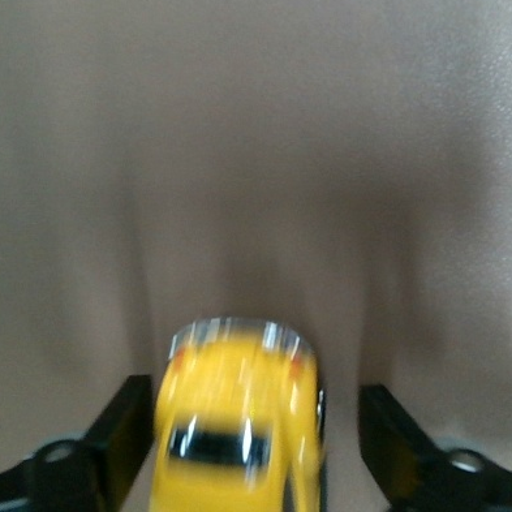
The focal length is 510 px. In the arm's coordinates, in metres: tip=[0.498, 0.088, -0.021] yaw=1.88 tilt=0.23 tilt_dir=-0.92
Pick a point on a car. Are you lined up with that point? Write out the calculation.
Car: at (239, 414)
Spot straight below the gripper: (260, 395)
Error right in the picture: about 0.006 m (measured parallel to the ground, though from here the point appears left of the landing spot)
Error up in the picture: about 0.019 m (measured parallel to the ground, though from here the point appears below the landing spot)
Picture right, in the arm's axes = (cos(yaw), sin(yaw)) = (cos(1.88), sin(1.88)) = (-0.304, 0.953)
Picture up, in the arm's axes = (-sin(yaw), cos(yaw)) = (-0.953, -0.304)
Move = error right * picture right + error up * picture up = 0.006 * (-0.304, 0.953) + 0.019 * (-0.953, -0.304) = (-0.020, 0.000) m
New position = tip + move = (0.498, 0.088) + (-0.020, 0.000) = (0.478, 0.088) m
Length of the move = sqrt((-0.020)^2 + 0.000^2) = 0.02000 m
Lined up (within 0.02 m)? 0.02000 >= 0.02, so no
